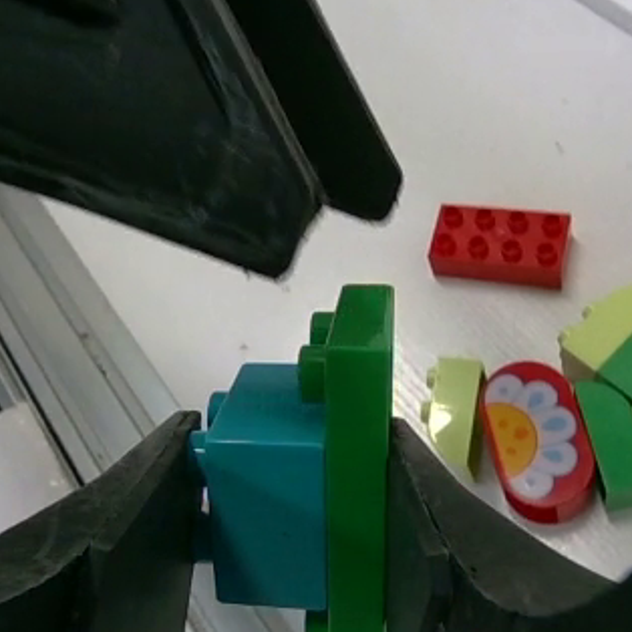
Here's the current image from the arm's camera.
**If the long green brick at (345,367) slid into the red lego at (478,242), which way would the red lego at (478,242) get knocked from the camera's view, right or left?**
Right

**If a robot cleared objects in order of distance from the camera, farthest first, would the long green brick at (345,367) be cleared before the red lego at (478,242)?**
No

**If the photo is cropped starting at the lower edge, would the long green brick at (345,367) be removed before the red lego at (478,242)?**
Yes

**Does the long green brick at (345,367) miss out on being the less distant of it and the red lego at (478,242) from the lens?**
No

